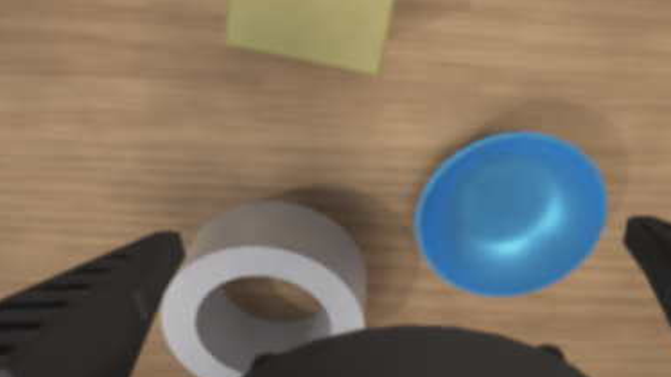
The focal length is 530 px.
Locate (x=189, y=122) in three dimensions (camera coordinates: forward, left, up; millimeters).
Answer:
(301, 77, 35)

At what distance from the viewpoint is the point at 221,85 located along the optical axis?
0.950 feet

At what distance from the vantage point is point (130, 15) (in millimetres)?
277

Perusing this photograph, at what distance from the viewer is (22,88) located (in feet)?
0.984

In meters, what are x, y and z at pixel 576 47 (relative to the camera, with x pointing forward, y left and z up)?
(0.264, -0.125, 0.073)

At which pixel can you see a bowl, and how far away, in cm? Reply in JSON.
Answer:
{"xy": [512, 214], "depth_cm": 30.7}

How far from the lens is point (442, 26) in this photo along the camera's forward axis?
0.870 feet

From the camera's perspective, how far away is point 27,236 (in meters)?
0.344

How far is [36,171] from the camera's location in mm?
322

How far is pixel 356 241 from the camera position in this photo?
0.329m

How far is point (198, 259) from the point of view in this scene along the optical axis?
284mm
